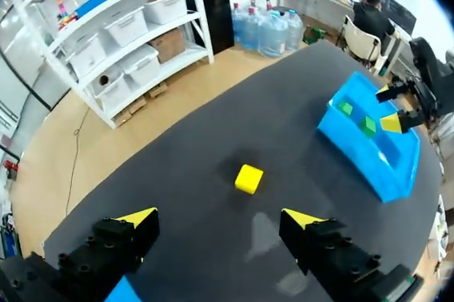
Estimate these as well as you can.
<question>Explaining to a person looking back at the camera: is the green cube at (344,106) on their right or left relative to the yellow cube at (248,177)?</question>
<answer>left</answer>
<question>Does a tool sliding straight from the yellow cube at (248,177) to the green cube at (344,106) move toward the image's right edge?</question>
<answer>yes</answer>
